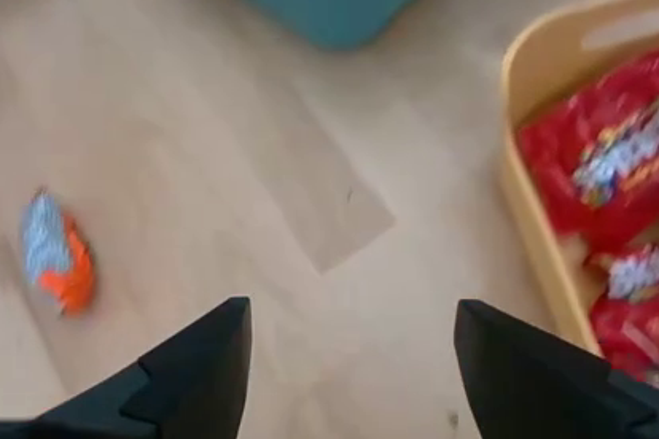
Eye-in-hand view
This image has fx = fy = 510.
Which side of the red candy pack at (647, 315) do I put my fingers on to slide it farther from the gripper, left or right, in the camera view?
Left

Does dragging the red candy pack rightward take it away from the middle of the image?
Yes

